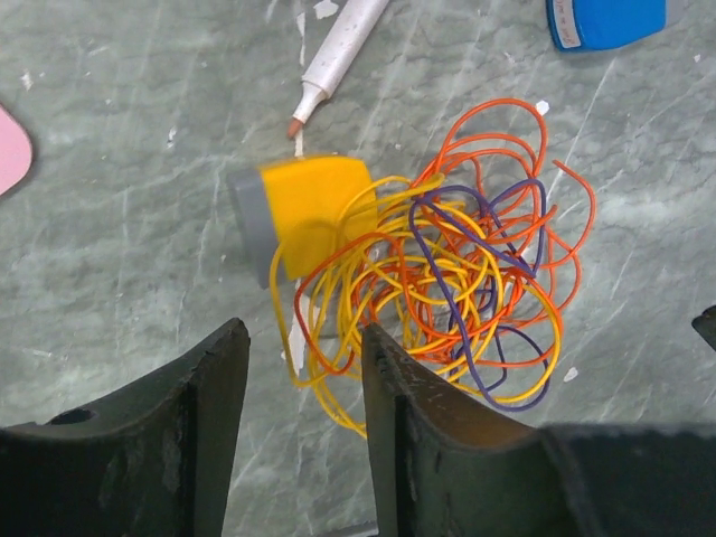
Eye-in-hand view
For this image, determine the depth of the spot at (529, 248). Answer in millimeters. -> about 254 mm
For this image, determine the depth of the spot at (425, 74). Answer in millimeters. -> about 202 mm
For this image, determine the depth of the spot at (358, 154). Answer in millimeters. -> about 201 mm
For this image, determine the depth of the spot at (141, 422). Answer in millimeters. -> about 68 mm
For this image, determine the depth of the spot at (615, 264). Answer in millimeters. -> about 284 mm
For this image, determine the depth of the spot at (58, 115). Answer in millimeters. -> about 154 mm
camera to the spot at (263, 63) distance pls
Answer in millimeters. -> about 175 mm
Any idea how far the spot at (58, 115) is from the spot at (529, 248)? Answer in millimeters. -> about 216 mm
